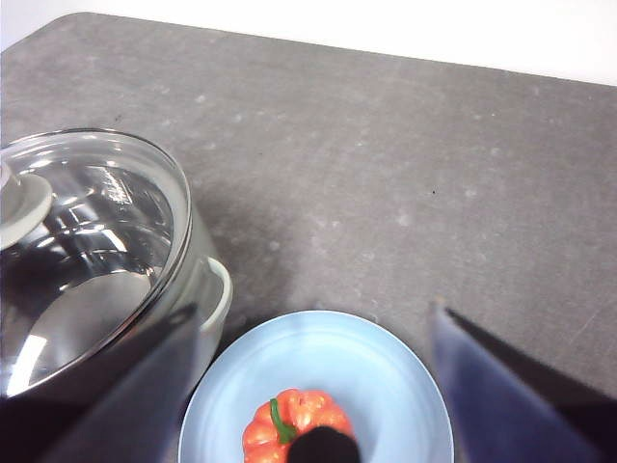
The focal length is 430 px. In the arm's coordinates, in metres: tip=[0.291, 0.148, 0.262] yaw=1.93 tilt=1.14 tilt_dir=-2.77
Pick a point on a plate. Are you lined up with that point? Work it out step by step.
Plate: at (376, 377)
Where the gripper would land if lowered vertically: below the image
Gap right in the image ≈ 0.047 m
Gap up in the image ≈ 0.089 m
Image right, in the arm's axes = (cos(yaw), sin(yaw)) = (cos(1.93), sin(1.93)) = (-0.352, 0.936)
Image up, in the arm's axes = (-sin(yaw), cos(yaw)) = (-0.936, -0.352)
Move = gap right × image right + gap up × image up = 0.047 × (-0.352, 0.936) + 0.089 × (-0.936, -0.352) = (-0.100, 0.013) m
New position = tip + move = (0.291, 0.148) + (-0.100, 0.013) = (0.191, 0.161) m
Length of the move = √((-0.100)² + 0.013²) = 0.101 m
Lined up (within 0.02 m)? 0.101 ≥ 0.02, so no
